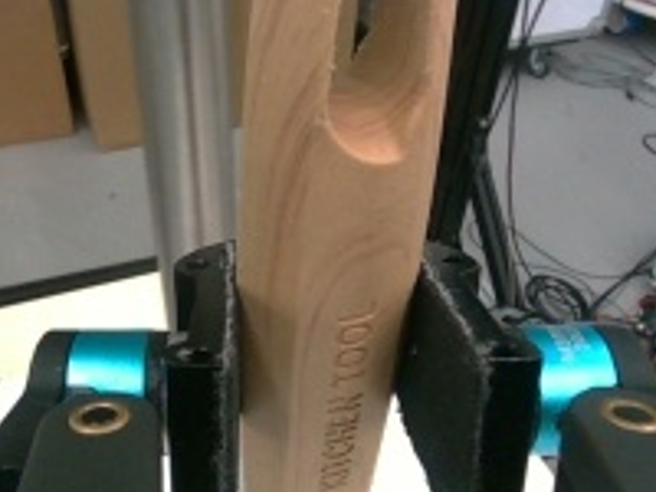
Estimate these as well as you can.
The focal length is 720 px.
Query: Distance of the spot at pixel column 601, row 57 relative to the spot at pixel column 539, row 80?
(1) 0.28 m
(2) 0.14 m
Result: (1) 0.28 m
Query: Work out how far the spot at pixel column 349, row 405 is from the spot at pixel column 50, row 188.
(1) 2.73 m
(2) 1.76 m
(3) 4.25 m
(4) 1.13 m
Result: (2) 1.76 m
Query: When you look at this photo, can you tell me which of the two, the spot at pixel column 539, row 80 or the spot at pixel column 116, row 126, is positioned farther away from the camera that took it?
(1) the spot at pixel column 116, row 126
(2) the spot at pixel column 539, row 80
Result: (2) the spot at pixel column 539, row 80
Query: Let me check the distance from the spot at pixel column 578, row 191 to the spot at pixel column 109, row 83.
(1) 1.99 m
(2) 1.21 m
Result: (2) 1.21 m
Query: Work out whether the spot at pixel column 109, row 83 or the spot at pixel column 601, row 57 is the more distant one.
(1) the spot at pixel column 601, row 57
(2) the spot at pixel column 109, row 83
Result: (1) the spot at pixel column 601, row 57
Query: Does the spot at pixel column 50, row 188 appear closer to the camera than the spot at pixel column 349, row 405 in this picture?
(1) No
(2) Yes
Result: (1) No
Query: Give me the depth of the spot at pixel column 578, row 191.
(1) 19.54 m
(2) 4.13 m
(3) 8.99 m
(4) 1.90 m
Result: (4) 1.90 m
